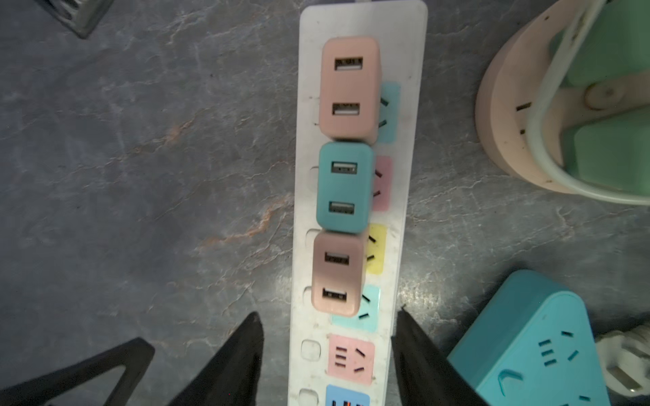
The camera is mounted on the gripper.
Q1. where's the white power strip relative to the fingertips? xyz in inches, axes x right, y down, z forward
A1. (1.6, -5.9, 1.6)

